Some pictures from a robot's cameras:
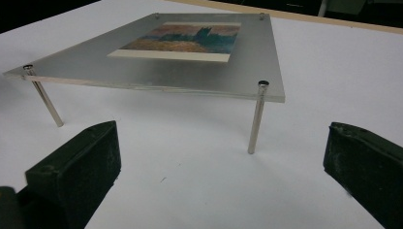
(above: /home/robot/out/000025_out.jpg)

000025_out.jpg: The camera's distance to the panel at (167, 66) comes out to 19.4 centimeters.
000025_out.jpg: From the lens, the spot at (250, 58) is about 20.5 centimeters away.
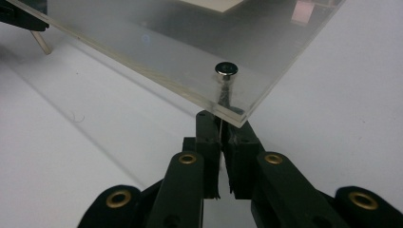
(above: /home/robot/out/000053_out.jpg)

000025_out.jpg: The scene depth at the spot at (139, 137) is 21.7 centimeters.
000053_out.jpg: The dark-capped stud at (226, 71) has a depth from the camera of 8.2 centimeters.
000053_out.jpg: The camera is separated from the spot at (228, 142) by 8.1 centimeters.
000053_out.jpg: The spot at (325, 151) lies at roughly 12.0 centimeters from the camera.
